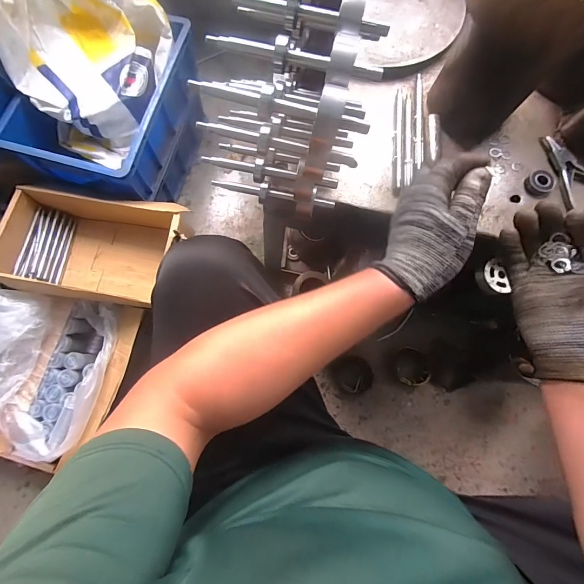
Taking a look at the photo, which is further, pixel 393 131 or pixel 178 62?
pixel 178 62

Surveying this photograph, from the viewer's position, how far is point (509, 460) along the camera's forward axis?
859 mm

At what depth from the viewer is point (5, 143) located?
64.5cm

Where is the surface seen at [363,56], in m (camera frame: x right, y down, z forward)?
(0.104, -0.351, 0.509)

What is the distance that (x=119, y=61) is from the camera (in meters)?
0.68

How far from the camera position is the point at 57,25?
0.68 meters

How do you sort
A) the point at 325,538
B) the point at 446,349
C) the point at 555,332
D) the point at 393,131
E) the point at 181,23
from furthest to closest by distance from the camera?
1. the point at 446,349
2. the point at 181,23
3. the point at 393,131
4. the point at 555,332
5. the point at 325,538

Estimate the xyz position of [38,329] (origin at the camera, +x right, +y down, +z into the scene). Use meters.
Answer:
(-0.526, 0.076, 0.713)

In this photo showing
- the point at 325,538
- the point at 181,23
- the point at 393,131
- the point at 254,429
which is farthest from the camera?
the point at 181,23

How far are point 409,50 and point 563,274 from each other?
38.7cm

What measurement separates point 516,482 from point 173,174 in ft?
3.45

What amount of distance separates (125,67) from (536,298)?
82.4cm

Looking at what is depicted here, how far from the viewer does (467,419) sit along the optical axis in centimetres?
86.8

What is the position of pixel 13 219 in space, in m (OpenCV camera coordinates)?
(-0.583, -0.152, 0.695)

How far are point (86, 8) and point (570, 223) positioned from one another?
916 mm

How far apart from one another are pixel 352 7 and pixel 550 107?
404mm

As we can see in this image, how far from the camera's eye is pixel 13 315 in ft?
2.19

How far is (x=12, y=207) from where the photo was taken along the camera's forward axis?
689mm

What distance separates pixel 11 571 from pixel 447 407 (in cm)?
84.6

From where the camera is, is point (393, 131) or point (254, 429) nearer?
point (254, 429)

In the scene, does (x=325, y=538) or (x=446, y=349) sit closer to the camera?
(x=325, y=538)

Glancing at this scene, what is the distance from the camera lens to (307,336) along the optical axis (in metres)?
0.35

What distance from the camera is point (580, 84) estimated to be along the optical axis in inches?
20.18
